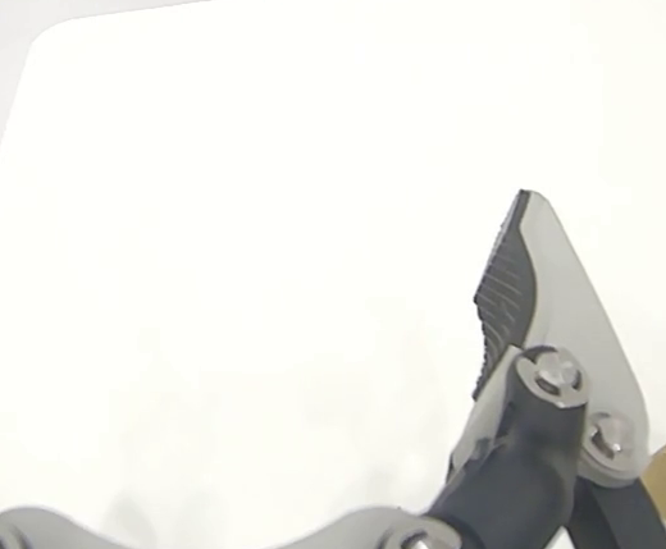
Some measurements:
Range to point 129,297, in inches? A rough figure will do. approx. 11 in
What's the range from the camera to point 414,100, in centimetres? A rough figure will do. approx. 36 cm
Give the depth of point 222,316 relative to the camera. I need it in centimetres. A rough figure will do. approx. 28 cm
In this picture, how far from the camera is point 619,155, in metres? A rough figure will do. approx. 0.33 m
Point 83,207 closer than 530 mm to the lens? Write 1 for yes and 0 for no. 1
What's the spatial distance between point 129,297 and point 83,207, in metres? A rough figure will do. approx. 0.07 m
